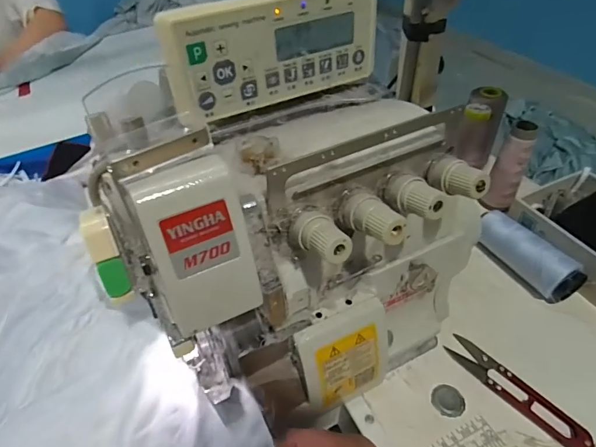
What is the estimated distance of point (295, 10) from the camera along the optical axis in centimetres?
25.7

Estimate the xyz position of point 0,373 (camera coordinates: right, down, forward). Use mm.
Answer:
(-211, 106, 272)

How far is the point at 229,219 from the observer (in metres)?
0.19

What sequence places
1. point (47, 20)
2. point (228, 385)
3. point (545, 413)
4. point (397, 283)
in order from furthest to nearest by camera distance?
point (47, 20), point (545, 413), point (397, 283), point (228, 385)

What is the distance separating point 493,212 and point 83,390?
0.44 metres

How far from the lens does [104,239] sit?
8.03 inches

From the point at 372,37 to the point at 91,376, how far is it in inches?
11.94

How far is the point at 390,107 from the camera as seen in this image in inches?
11.83

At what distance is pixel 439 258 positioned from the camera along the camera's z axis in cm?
32.3

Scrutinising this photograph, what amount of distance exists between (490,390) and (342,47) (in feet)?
1.01

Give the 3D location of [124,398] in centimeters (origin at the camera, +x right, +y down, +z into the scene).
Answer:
(-10.7, 10.7, 24.2)

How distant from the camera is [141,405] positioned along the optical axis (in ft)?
0.78

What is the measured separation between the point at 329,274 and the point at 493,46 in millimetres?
2221

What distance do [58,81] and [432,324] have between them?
0.96 metres

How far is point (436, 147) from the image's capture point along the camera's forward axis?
0.27 m

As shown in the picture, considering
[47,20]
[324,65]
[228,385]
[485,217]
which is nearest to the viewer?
[228,385]

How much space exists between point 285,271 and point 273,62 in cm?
13.9

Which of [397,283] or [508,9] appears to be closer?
[397,283]

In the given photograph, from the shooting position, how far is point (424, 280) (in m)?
0.32

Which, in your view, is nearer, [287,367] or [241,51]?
[241,51]

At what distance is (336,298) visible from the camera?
0.29 meters

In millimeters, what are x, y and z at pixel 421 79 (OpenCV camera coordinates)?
(182, -215, 615)

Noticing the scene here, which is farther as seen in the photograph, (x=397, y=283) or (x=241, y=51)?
(x=397, y=283)
